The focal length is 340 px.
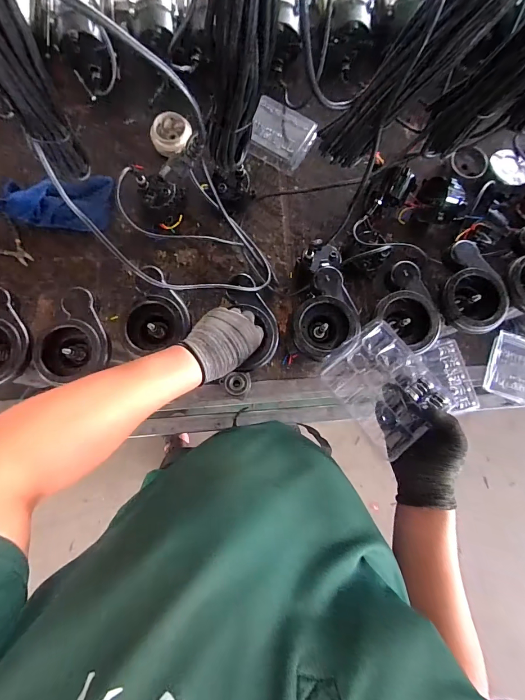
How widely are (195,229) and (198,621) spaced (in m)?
0.760

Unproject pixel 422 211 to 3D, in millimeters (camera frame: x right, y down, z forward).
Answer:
(380, -328, 801)

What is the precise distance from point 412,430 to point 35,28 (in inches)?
47.10

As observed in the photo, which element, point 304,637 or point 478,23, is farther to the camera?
point 478,23

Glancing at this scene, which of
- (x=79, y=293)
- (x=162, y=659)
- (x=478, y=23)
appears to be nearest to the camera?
(x=162, y=659)

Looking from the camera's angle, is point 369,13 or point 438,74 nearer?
point 438,74

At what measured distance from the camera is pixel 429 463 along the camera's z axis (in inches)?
18.32

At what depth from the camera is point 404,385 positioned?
48.7cm

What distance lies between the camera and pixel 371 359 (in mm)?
496

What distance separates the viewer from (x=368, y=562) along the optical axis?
34.7cm

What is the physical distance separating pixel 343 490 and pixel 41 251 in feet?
2.705

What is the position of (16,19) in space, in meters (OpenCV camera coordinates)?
(-0.198, -0.266, 0.273)

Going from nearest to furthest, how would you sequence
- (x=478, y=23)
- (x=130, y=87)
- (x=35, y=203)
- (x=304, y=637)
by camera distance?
(x=304, y=637) → (x=478, y=23) → (x=35, y=203) → (x=130, y=87)

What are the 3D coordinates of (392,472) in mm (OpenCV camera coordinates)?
(188, 178, 490)

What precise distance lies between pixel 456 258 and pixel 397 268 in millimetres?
120

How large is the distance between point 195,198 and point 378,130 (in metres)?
0.493

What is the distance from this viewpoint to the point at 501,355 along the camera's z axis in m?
0.779

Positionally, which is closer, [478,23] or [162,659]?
[162,659]

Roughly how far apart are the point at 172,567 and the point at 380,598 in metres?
0.196

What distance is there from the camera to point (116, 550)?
10.50 inches

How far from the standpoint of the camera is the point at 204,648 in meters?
0.198

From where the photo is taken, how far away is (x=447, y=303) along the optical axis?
2.019 feet

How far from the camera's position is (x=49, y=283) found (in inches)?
30.33
